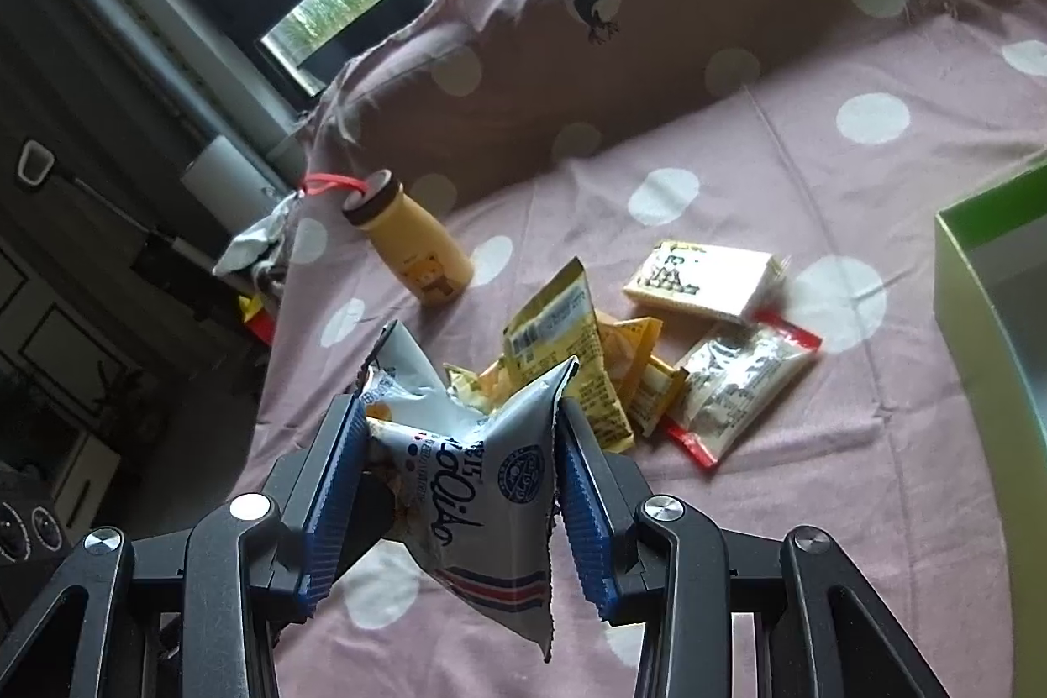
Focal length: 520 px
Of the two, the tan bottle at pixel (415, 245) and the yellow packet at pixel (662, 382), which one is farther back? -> tan bottle
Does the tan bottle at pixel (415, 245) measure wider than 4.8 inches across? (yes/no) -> no
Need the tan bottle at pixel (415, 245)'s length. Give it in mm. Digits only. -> 134
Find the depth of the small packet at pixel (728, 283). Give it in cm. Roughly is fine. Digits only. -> 28
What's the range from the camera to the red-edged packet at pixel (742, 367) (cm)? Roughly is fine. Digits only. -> 25
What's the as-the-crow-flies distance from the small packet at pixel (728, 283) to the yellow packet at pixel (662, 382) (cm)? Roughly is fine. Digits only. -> 7
